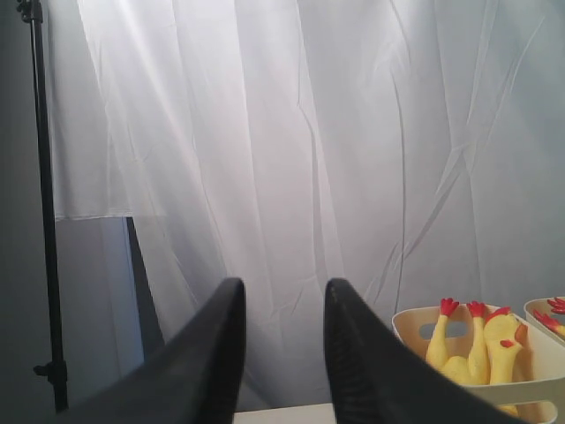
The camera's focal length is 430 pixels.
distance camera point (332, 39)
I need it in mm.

778 mm

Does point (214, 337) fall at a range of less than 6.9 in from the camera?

Yes

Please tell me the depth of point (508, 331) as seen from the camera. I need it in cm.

61.5 cm

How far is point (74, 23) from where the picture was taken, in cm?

86.7 cm

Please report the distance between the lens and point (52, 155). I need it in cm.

85.6 cm

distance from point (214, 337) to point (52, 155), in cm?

89.1 cm

